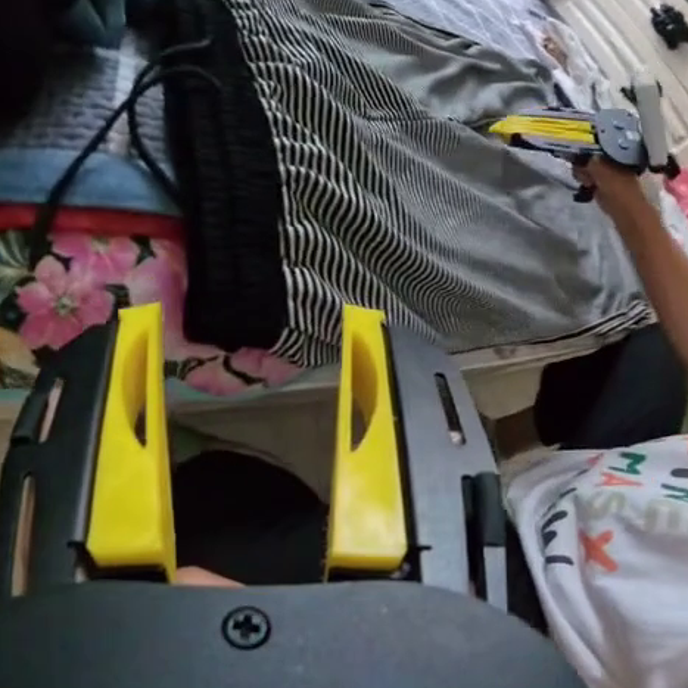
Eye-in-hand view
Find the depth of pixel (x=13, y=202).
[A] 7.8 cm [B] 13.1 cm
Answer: [B] 13.1 cm
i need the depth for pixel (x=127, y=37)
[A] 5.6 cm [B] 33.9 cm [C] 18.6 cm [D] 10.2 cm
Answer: [C] 18.6 cm
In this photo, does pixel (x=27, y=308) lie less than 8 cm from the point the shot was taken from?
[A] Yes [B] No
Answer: [B] No
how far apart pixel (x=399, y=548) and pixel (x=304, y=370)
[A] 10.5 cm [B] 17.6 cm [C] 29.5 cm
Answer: [B] 17.6 cm
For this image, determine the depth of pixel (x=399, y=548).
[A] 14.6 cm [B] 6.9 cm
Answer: [B] 6.9 cm
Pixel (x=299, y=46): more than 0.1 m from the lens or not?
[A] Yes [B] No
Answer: [A] Yes
